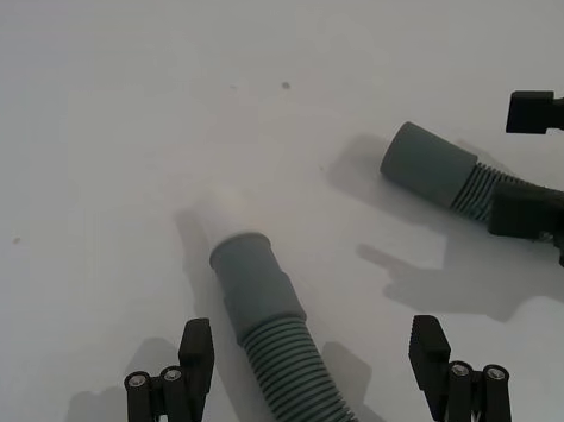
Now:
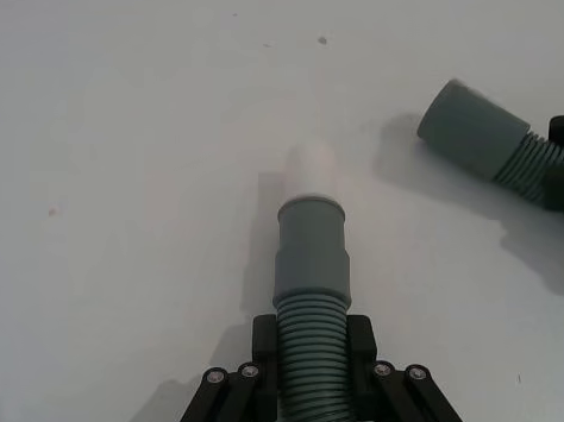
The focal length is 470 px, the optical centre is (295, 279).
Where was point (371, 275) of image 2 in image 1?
[333, 297]
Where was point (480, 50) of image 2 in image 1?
[435, 93]
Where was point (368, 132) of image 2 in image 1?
[332, 164]
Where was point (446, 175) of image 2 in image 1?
[403, 206]
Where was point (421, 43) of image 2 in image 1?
[383, 84]
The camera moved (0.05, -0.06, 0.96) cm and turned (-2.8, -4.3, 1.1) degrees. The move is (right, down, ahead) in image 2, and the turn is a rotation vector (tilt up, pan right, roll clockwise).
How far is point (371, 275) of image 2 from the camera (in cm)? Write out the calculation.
In image 1: (333, 297)
Lens distortion: small
Corrected for the turn = (333, 297) rotated by (2.8, 4.3, -1.1) degrees = (369, 273)
Shift in x = 369 - 371 = -2 px, too small to triangulate
Estimated depth ≈ 16.0 cm
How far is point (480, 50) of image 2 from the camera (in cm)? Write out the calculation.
In image 1: (435, 93)
Lens distortion: small
Corrected for the turn = (435, 93) rotated by (2.8, 4.3, -1.1) degrees = (474, 57)
Shift in y = 57 - 50 = 7 px, too small to triangulate
Estimated depth ≈ 23.6 cm
